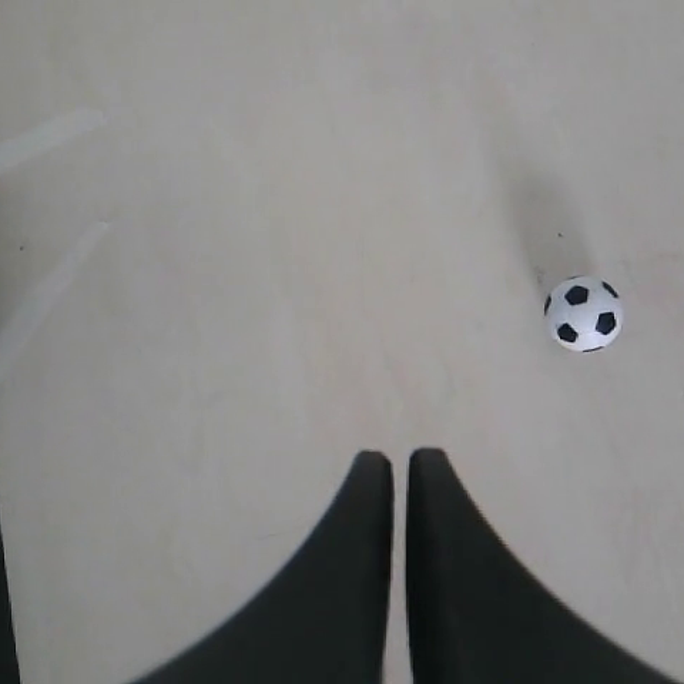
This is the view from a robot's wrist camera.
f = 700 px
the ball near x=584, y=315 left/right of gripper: right
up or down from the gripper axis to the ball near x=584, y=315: down
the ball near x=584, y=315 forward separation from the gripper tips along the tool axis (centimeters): 18.8
